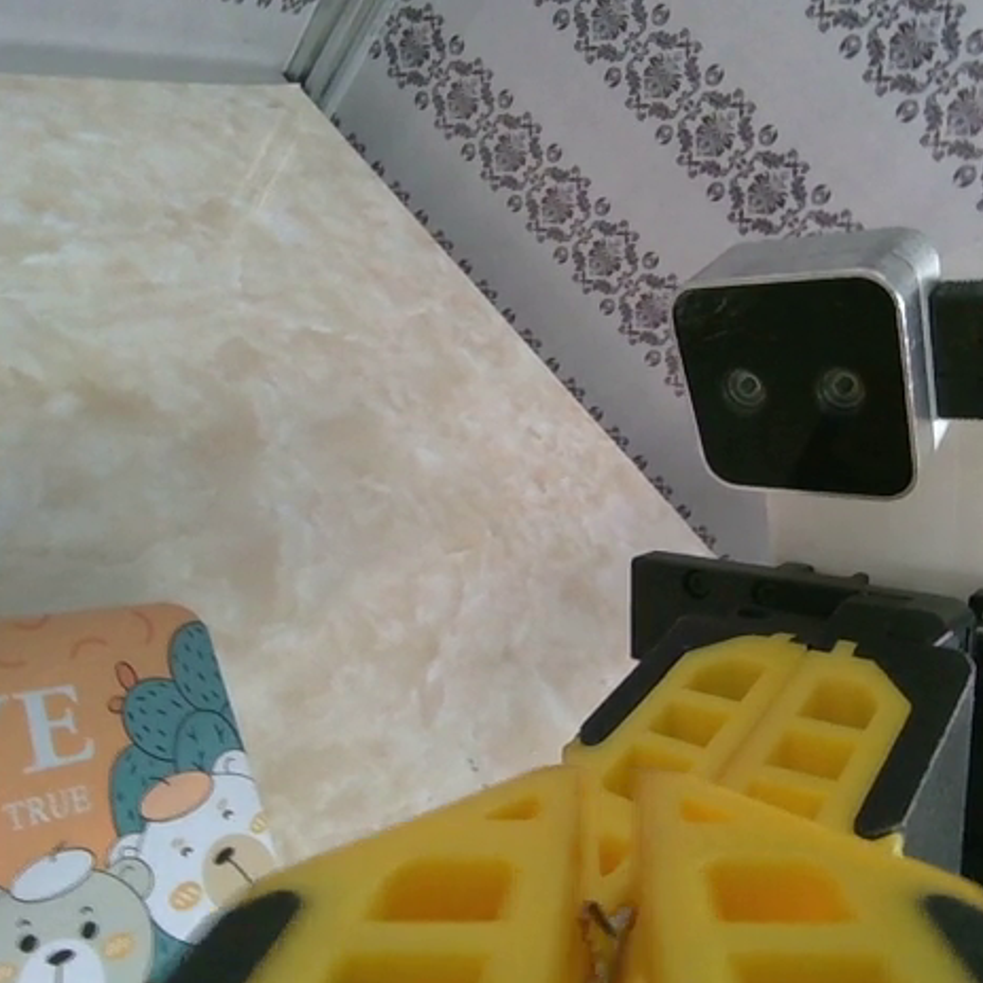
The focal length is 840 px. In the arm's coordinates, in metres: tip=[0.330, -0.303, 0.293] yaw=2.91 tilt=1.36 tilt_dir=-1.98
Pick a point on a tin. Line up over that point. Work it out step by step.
Tin: pixel (66, 797)
Where the gripper would land: below the image
Error right in the image: about -0.037 m
Error up in the image: about 0.074 m
Image right, in the arm's axes = (cos(yaw), sin(yaw)) = (cos(2.91), sin(2.91)) = (-0.973, 0.230)
Image up, in the arm's axes = (-sin(yaw), cos(yaw)) = (-0.230, -0.973)
Move = error right * image right + error up * image up = -0.037 * (-0.973, 0.230) + 0.074 * (-0.230, -0.973) = (0.019, -0.081) m
Target = tip + move = (0.330, -0.303) + (0.019, -0.081) = (0.349, -0.384) m
Distance to move = sqrt(0.019^2 + (-0.081)^2) = 0.083 m
Lined up before the move (within 0.02 m)? 0.083 >= 0.02, so no
